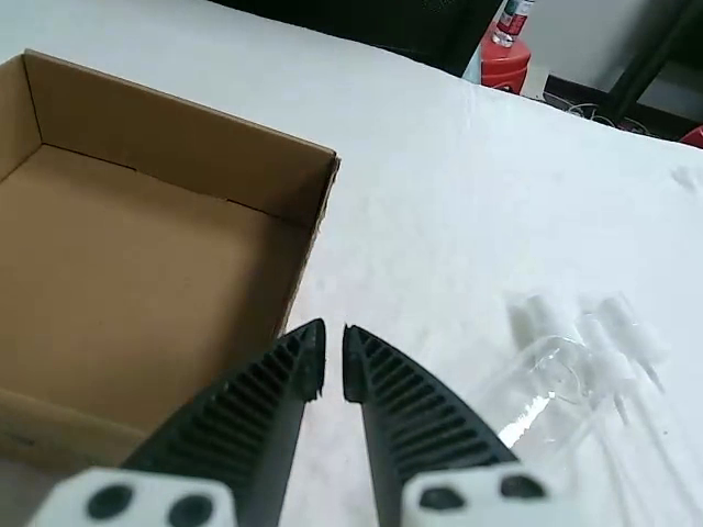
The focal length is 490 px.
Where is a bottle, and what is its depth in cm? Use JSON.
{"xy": [506, 27], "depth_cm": 126.4}
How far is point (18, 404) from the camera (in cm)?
14.4
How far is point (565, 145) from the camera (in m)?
0.40
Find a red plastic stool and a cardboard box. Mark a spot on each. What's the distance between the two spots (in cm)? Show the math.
Red plastic stool: at (503, 65), depth ~ 128.9 cm
Cardboard box: at (159, 214), depth ~ 25.4 cm
Difference in the image plane ~ 68.0 cm
Depth difference = 128.9 - 25.4 = 103.5 cm
Total distance = sqrt(difference in the image plane**2 + depth difference**2) = sqrt(68.0**2 + 103.5**2) = 123.8 cm
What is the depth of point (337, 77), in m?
0.38
